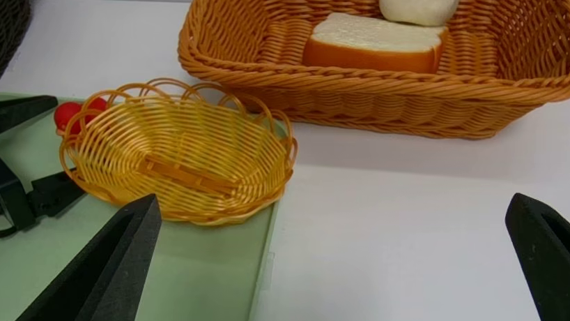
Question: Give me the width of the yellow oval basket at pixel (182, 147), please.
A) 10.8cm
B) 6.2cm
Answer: A

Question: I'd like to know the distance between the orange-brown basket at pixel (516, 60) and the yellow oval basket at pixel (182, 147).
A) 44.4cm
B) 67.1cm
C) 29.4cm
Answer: C

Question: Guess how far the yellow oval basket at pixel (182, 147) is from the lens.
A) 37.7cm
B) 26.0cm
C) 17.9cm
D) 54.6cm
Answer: A

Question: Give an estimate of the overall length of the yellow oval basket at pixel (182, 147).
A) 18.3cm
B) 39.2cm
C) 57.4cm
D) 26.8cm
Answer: A

